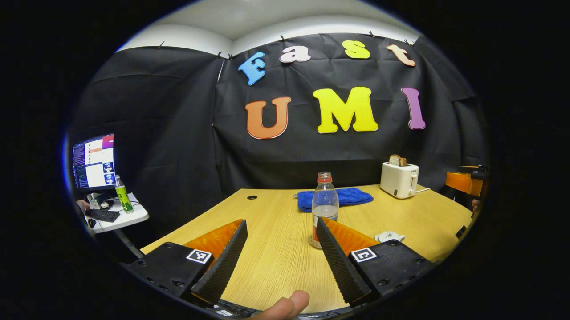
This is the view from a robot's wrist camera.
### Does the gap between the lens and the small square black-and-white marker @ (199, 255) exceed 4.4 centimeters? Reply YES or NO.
YES

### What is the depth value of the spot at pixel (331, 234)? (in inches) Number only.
4.1

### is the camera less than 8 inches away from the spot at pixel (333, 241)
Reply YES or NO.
YES

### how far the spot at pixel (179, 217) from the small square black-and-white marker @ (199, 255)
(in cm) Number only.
81.2

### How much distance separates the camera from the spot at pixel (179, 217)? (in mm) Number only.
581

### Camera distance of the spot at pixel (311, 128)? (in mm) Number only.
714

